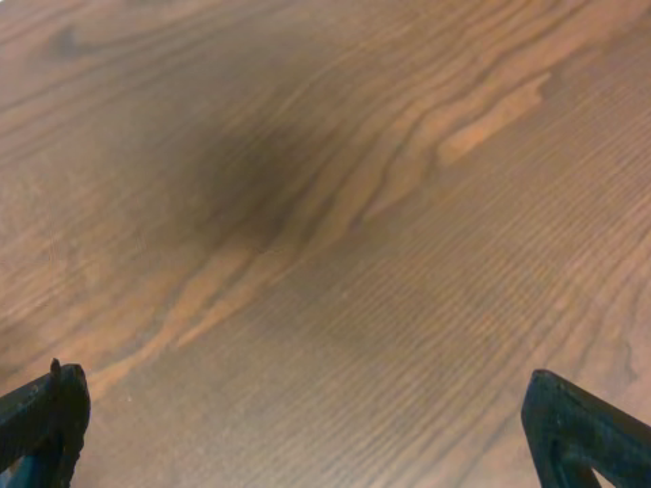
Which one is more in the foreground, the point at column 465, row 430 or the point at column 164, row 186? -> the point at column 465, row 430
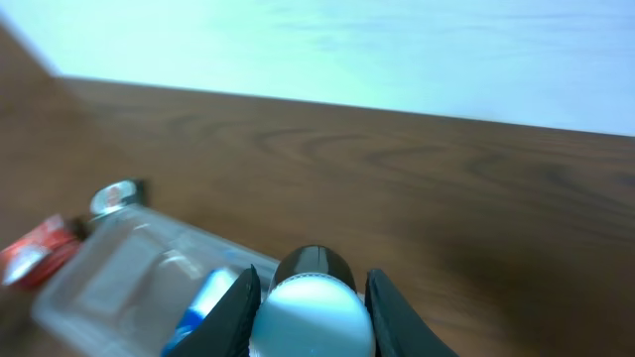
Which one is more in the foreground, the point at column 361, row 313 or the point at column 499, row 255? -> the point at column 361, row 313
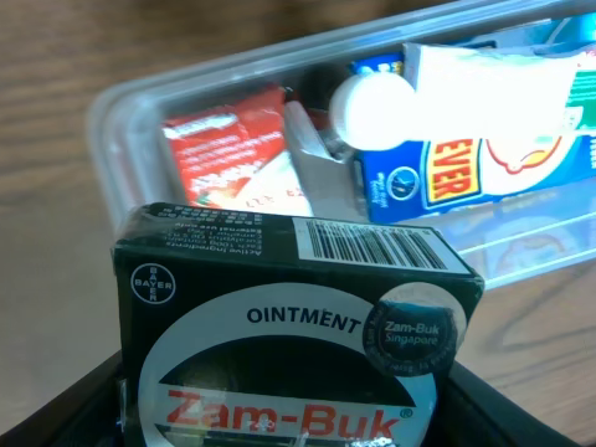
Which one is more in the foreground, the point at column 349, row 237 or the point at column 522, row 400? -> the point at column 349, row 237
